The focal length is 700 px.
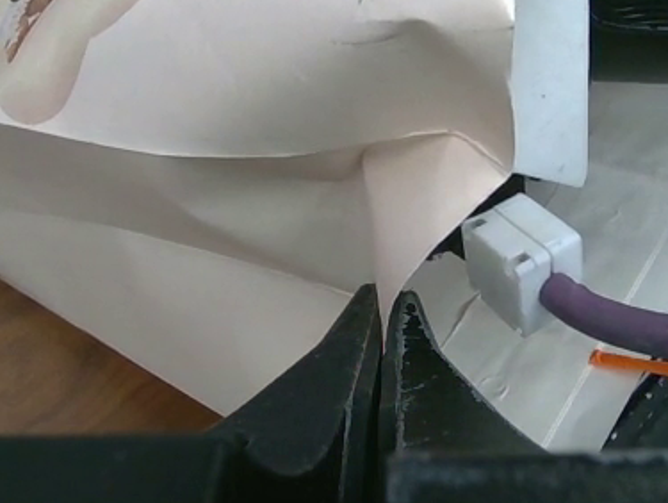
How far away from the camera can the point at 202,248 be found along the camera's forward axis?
17.8 centimetres

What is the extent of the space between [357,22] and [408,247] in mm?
38

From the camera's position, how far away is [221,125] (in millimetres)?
129

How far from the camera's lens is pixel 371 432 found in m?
0.084

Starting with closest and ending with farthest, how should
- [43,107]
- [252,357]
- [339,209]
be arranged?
[339,209]
[43,107]
[252,357]

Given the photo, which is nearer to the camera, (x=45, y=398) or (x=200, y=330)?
(x=200, y=330)

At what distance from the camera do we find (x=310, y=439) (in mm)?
77

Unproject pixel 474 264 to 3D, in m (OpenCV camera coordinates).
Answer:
(0.027, 0.003, 0.129)

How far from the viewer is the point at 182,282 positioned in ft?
0.621

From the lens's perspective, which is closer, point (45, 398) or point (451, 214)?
point (451, 214)

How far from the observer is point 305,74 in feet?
0.372

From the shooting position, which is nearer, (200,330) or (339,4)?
(339,4)

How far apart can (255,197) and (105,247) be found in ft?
0.245

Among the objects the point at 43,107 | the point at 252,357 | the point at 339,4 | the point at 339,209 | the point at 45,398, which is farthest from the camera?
the point at 45,398

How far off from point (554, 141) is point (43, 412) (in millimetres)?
261

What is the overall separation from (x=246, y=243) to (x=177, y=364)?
0.068 metres

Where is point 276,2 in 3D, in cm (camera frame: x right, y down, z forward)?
(-0.9, -4.0, 11.2)

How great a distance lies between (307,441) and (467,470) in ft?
0.146

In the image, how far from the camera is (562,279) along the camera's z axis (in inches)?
4.72

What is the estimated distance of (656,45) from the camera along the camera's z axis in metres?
0.167

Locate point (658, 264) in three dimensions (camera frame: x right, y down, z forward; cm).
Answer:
(10.5, 0.5, 21.5)

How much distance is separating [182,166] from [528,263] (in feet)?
0.234

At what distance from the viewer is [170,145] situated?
13.7 centimetres
